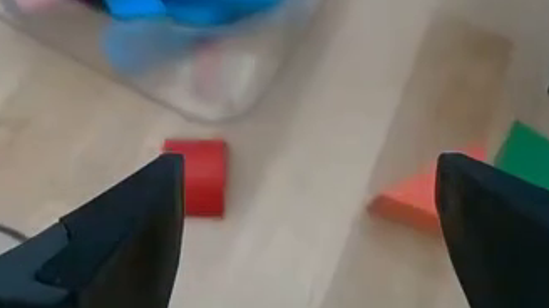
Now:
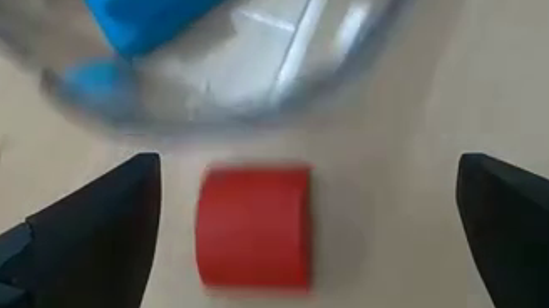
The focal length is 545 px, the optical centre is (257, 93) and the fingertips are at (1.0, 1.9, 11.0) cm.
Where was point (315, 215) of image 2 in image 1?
[229, 173]
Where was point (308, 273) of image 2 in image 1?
[223, 205]
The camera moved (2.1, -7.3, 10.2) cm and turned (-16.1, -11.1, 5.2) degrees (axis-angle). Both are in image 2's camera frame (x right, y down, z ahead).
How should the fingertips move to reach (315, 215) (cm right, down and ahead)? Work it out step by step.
In image 1: (229, 173)
Lens distortion: small
With the camera's turn undone = (229, 173) rotated by (16.1, 11.1, -5.2) degrees = (336, 16)
Shift in y = 16 - 215 = -199 px
Pixels from centre = 16 - 93 = -77 px
Depth = (focal length · move down - pixels from centre · move ahead) / shift = (545 · (-7.3) - (-77) · 10.2) / (-199) = (-3978.5 - (-785.4)) / (-199) = -3193.1 / (-199) = 16.0 cm
Right of the camera = (x - centre x) · depth / focal length = (315 - 257) · 16.0 / 545 = 1.7 cm
Down from the camera = (y - centre y) · depth / focal length = (215 - 93) · 16.0 / 545 = 3.6 cm
From the fingertips = (right, down, depth) - fingertips = (1.7, 3.6, 16.0) - (1.0, 1.9, 11.0) = (0.7, 1.7, 5.0) cm
Would the fingertips close on that exact spot? no
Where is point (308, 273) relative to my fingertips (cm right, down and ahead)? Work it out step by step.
In image 1: (223, 205)
Lens distortion: small
With the camera's turn undone = (223, 205) rotated by (16.1, 11.1, -5.2) degrees = (333, 48)
Shift in y = 48 - 273 = -225 px
Pixels from centre = 48 - 93 = -45 px
Depth = (focal length · move down - pixels from centre · move ahead) / shift = (545 · (-7.3) - (-45) · 10.2) / (-225) = (-3978.5 - (-459)) / (-225) = -3519.5 / (-225) = 15.6 cm
Right of the camera = (x - centre x) · depth / focal length = (308 - 257) · 15.6 / 545 = 1.5 cm
Down from the camera = (y - centre y) · depth / focal length = (273 - 93) · 15.6 / 545 = 5.2 cm
From the fingertips = (right, down, depth) - fingertips = (1.5, 5.2, 15.6) - (1.0, 1.9, 11.0) = (0.5, 3.3, 4.6) cm
Would the fingertips close on that exact spot? no
